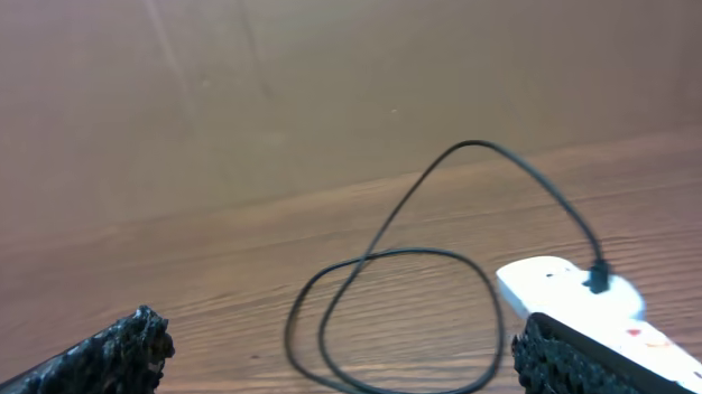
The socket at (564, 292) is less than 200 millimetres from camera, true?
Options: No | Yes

No

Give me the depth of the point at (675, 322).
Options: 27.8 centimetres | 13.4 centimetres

27.8 centimetres

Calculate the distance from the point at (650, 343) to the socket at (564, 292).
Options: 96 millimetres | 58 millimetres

58 millimetres

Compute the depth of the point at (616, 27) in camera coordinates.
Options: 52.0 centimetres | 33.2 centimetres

52.0 centimetres

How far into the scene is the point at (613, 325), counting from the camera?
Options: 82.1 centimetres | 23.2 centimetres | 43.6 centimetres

23.2 centimetres

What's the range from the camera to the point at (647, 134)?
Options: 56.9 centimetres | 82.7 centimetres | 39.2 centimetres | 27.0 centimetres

56.9 centimetres

